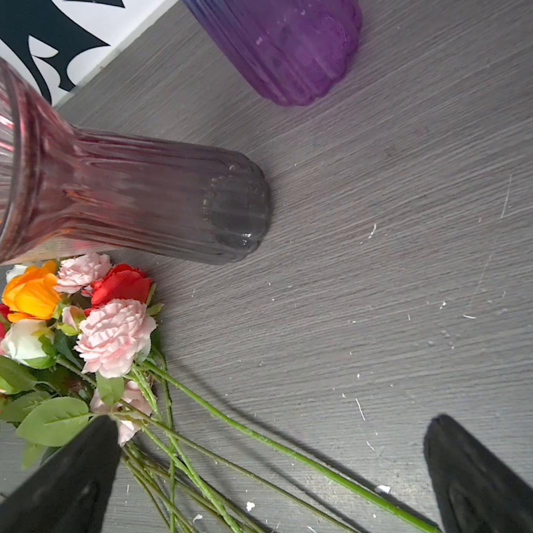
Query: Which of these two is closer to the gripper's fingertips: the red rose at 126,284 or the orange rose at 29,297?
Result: The red rose.
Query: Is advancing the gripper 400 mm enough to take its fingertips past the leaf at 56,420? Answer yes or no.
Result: Yes.
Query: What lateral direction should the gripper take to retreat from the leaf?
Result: Right.
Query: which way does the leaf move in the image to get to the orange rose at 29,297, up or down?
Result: Up.
